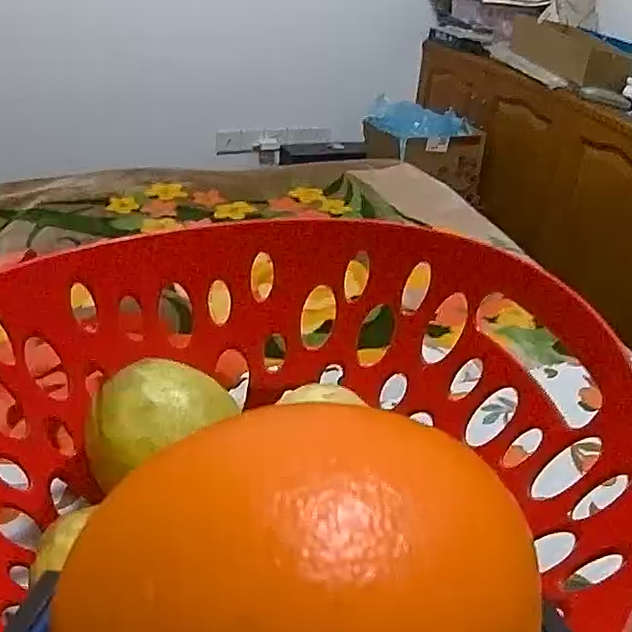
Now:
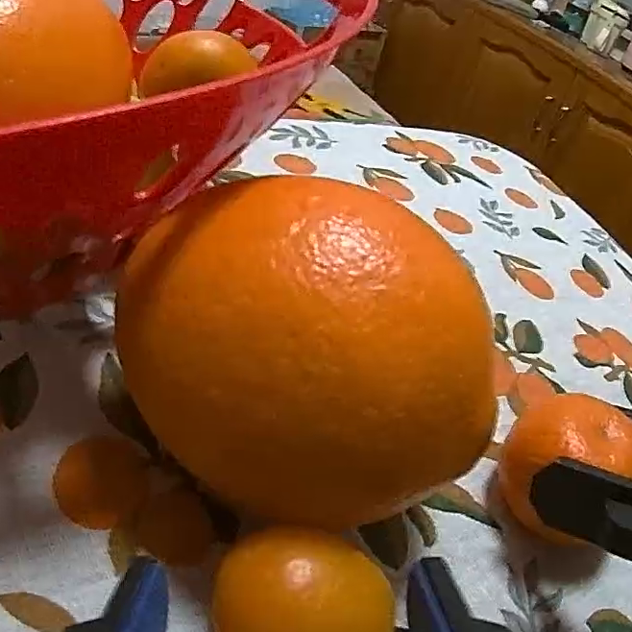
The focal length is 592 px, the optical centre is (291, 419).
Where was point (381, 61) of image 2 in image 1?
[484, 165]
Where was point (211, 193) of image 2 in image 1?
out of view
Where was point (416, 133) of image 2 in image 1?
hidden
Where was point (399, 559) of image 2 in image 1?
out of view
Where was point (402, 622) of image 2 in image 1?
out of view
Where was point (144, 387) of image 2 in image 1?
out of view
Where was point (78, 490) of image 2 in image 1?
out of view
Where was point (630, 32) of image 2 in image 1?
out of view
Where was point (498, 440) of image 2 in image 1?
out of view
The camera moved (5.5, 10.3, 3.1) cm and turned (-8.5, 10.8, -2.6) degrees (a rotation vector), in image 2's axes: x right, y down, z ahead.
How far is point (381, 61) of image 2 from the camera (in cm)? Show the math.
In image 1: (484, 165)
Lens distortion: too large to triangulate
Estimated depth ≈ 164.7 cm
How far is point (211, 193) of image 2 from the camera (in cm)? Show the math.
In image 1: out of view, so can't triangulate
Estimated depth ≈ 11.6 cm
